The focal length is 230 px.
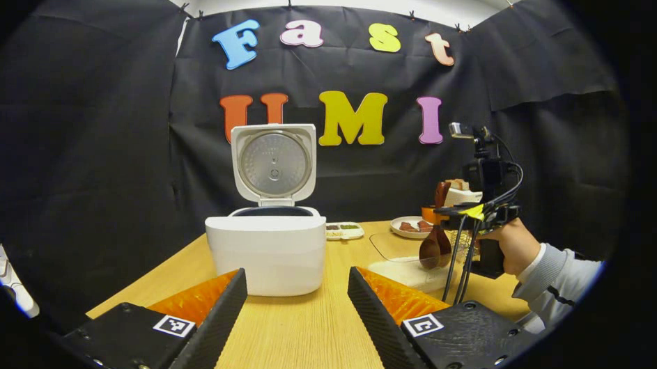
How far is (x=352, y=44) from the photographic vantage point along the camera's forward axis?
894mm

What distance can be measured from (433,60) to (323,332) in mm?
1319

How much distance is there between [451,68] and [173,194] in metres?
1.610

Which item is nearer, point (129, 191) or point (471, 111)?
point (129, 191)

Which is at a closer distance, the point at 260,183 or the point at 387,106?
the point at 260,183

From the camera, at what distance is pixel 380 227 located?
0.821 m

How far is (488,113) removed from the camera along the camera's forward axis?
0.960 meters

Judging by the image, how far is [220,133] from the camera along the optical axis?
34.40 inches

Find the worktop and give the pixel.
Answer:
[293,339]

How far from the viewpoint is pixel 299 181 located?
23.42 inches

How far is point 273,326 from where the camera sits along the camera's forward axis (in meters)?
0.280

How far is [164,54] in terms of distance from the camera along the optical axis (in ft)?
2.109

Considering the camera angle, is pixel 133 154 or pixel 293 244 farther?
pixel 133 154

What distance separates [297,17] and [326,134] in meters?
0.754

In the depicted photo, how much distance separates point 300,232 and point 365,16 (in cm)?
127.3

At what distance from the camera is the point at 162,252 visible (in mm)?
730

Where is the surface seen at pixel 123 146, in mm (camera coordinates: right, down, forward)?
(-747, -151, 546)

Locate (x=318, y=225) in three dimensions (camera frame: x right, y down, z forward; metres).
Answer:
(-0.016, 0.076, 0.360)
